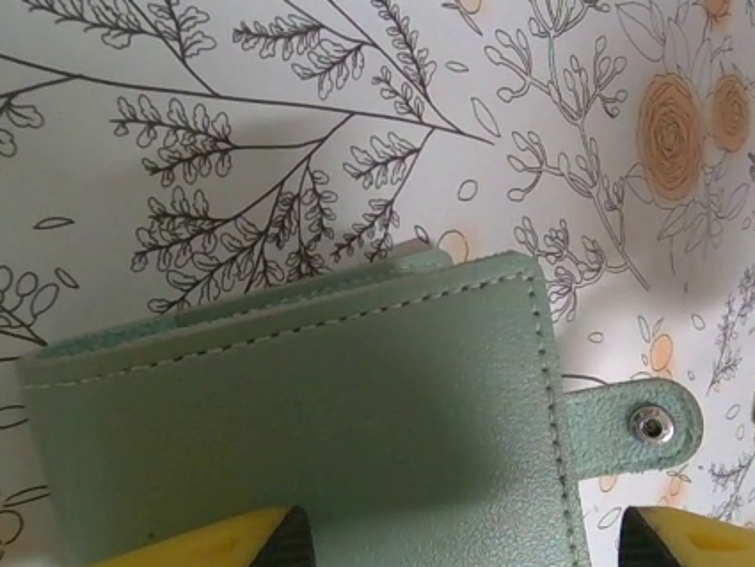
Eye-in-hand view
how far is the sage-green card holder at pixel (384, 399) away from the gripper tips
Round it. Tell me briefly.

Approximately 2 cm.

